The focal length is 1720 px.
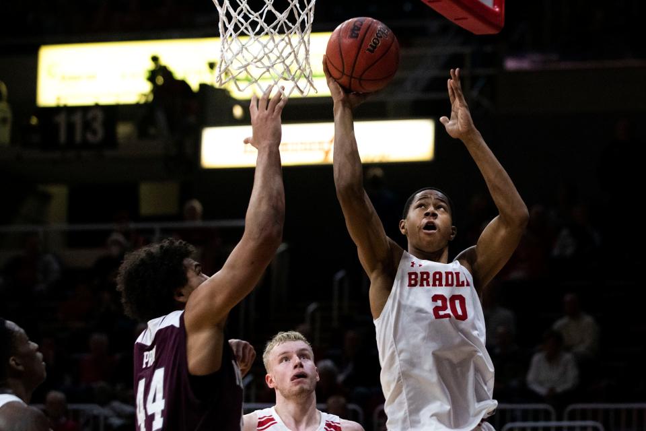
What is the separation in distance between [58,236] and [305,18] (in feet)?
72.5

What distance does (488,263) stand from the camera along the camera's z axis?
7.95 m

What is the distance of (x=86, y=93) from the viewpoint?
28.4 m

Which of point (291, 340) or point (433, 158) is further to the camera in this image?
point (433, 158)

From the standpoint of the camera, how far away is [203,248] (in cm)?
2101

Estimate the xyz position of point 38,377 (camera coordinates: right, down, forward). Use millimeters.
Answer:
(-1119, 637, 6760)

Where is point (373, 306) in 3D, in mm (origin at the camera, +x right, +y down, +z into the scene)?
(226, 405, 7628)

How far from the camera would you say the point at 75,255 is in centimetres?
2696

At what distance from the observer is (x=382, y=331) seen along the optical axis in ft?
24.7

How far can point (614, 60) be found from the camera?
982 inches

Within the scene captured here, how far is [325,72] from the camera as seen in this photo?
25.9 ft

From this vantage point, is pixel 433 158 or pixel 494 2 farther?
pixel 433 158

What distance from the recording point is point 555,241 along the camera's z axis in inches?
776

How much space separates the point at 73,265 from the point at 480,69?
7248mm

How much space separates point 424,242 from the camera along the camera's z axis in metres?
7.83

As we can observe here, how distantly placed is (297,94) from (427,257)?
1595cm

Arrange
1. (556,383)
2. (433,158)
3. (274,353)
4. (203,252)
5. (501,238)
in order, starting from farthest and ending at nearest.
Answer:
(433,158) → (203,252) → (556,383) → (274,353) → (501,238)

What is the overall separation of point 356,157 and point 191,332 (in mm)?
1669

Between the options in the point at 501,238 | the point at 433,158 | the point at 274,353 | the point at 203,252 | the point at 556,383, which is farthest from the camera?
the point at 433,158

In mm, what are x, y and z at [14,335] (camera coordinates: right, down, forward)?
(-1198, 464, 6670)

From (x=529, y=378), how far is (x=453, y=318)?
883cm

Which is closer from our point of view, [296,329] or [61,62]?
[296,329]

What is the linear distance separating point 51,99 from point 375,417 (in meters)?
14.8
